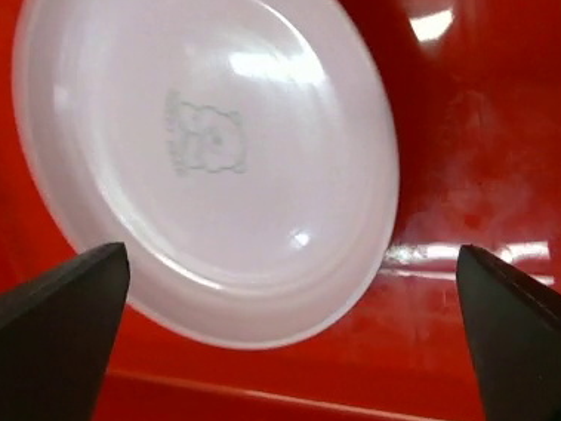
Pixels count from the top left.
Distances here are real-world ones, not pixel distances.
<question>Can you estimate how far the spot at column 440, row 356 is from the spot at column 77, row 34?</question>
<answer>233mm</answer>
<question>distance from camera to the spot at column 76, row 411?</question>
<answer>123mm</answer>
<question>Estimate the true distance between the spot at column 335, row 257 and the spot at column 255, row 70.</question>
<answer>91mm</answer>
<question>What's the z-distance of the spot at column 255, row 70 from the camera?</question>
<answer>254mm</answer>
